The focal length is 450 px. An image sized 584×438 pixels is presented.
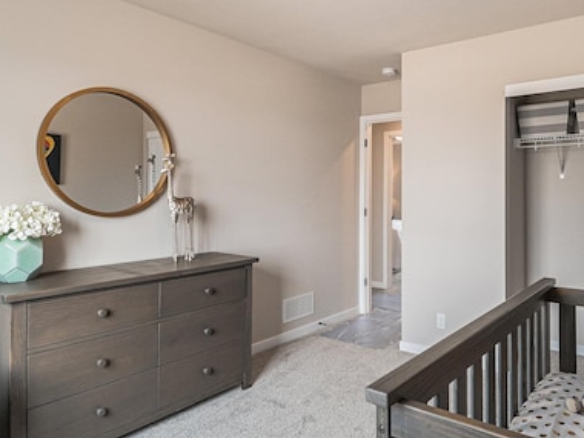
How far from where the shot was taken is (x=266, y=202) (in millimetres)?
3743

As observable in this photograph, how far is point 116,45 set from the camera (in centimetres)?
281

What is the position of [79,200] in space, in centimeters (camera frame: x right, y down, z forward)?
(-119, -11, 273)

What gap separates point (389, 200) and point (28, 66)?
4.36 m

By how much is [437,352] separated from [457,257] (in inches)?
86.6

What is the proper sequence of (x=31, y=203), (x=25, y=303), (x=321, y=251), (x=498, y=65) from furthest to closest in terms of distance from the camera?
1. (x=321, y=251)
2. (x=498, y=65)
3. (x=31, y=203)
4. (x=25, y=303)

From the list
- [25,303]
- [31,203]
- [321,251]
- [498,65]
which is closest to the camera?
[25,303]

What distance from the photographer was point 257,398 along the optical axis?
285cm

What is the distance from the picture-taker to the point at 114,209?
287 cm

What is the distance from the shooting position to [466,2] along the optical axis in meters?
2.51

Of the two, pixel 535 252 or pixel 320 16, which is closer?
pixel 320 16

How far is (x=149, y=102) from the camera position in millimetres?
2991

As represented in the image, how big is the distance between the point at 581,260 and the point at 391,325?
1.79m

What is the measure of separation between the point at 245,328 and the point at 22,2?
2.18 metres

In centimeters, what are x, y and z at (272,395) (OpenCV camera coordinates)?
(-10, 109, 289)

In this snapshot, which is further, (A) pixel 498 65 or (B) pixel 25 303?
(A) pixel 498 65

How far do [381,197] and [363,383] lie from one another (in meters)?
3.23

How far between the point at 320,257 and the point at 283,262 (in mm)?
475

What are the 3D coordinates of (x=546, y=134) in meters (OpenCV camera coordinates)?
(1.87, -0.62, 3.04)

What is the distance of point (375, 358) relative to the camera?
3442 mm

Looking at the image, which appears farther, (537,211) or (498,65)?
(537,211)

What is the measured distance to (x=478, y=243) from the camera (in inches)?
124

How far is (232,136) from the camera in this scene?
11.4ft
